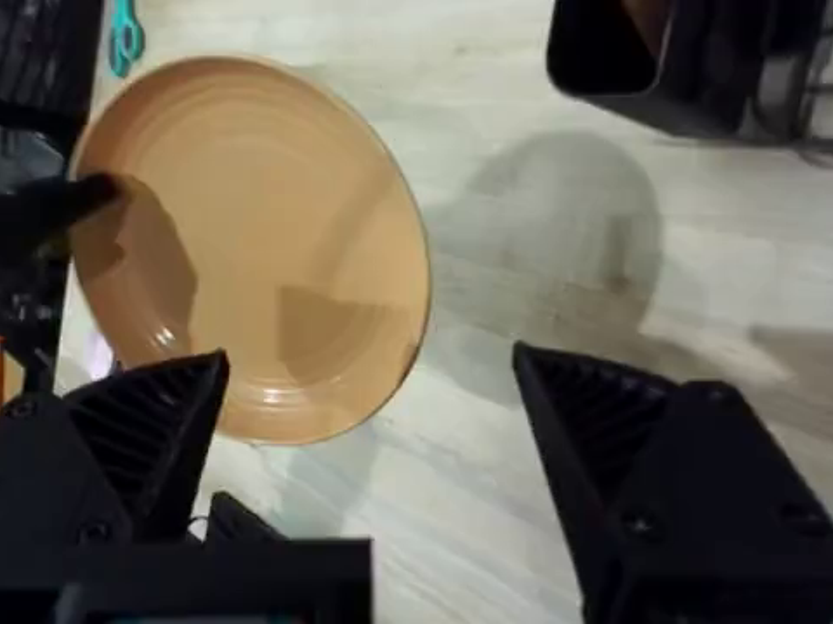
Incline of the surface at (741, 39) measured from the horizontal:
82 degrees
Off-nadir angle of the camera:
38 degrees
